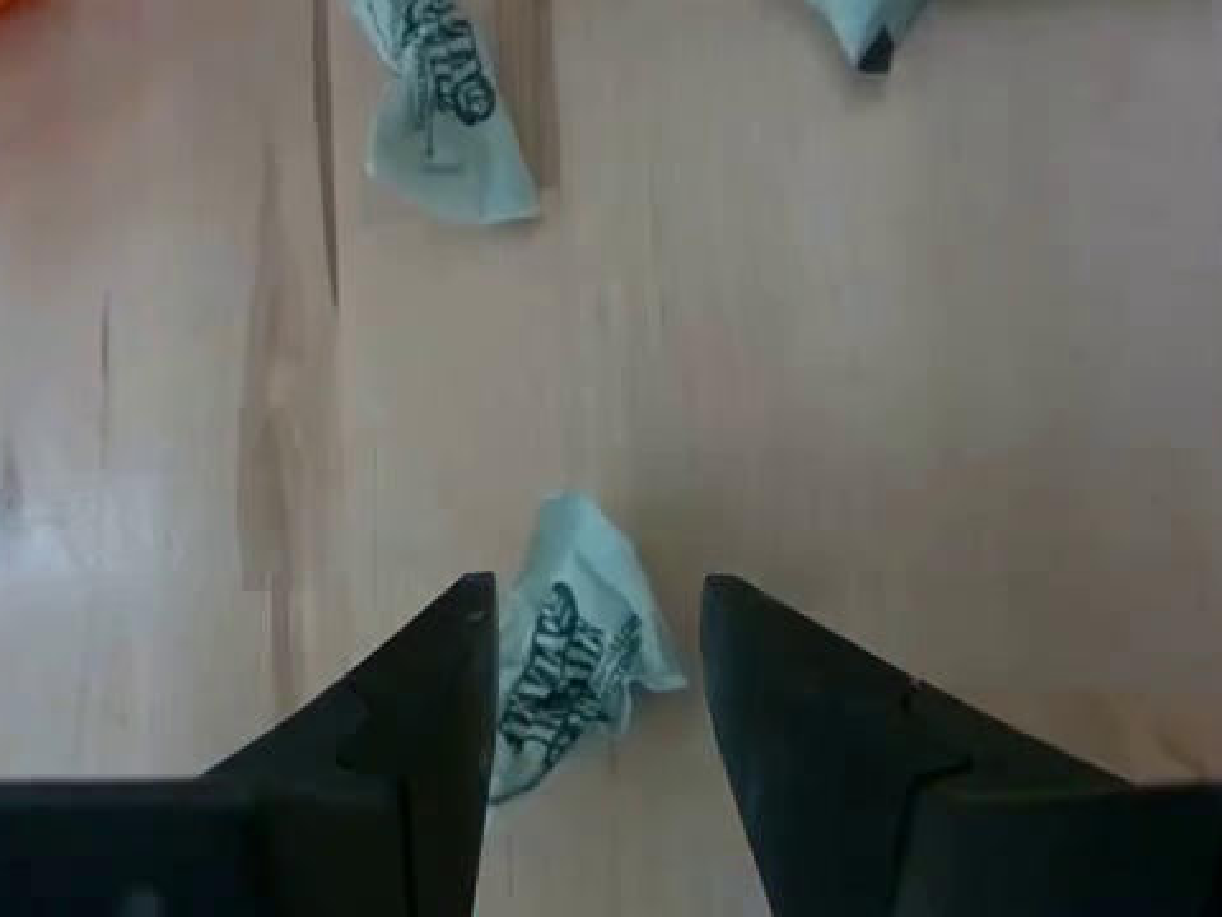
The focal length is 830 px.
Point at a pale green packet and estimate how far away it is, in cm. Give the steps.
Pixel: (444, 143)
Edges: (372, 117), (503, 103)
Span in the image = sqrt((503 - 372)^2 + (117 - 103)^2) = 132 px
True span ≈ 2.1 cm
Distance from the camera = focal length * true span / span in the image = 830 * 2.1 / 132 = 13.2 cm
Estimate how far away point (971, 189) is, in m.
0.112
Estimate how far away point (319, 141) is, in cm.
15.1
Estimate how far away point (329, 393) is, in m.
0.147
